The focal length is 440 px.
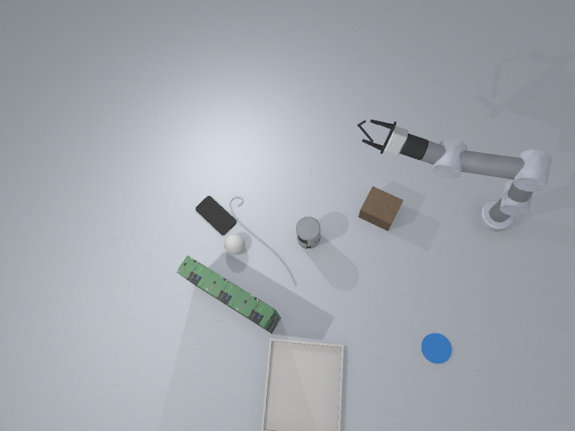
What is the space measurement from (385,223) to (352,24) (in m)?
0.822

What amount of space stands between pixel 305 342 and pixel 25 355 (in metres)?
0.872

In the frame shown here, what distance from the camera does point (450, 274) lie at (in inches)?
53.76

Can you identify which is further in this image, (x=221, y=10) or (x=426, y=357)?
(x=221, y=10)

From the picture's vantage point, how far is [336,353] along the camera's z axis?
1306 millimetres

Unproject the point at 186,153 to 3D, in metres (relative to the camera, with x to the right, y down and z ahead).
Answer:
(-0.359, -0.219, 1.560)

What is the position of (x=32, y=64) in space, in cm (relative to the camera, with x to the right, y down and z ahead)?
(-101.3, -59.9, 173.4)

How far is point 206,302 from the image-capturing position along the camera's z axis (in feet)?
4.533

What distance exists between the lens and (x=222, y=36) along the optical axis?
1.719 metres

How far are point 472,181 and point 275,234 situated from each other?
26.22 inches

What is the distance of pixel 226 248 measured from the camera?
1383 millimetres

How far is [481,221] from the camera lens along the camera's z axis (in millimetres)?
1403

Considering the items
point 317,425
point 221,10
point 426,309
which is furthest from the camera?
point 221,10

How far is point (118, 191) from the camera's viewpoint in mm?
1526

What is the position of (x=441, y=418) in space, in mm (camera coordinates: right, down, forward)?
(426, 561, 1237)

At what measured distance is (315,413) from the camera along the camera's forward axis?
125.7cm

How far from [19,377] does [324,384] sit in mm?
932

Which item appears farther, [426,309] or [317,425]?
[426,309]

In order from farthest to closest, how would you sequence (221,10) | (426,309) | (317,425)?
(221,10), (426,309), (317,425)

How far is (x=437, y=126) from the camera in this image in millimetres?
1533

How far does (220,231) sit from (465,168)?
75.9 centimetres

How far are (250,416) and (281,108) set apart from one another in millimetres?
1021
